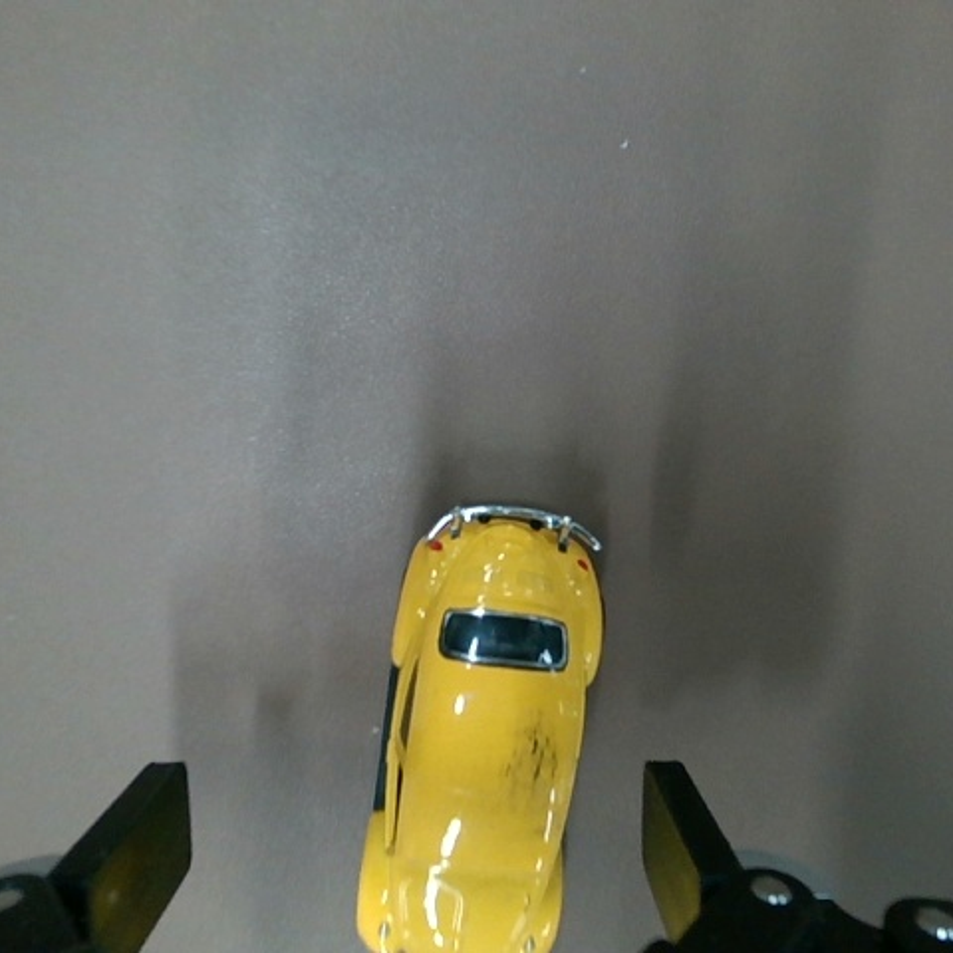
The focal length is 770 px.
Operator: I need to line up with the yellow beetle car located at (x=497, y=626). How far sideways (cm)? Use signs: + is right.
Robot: +1.6
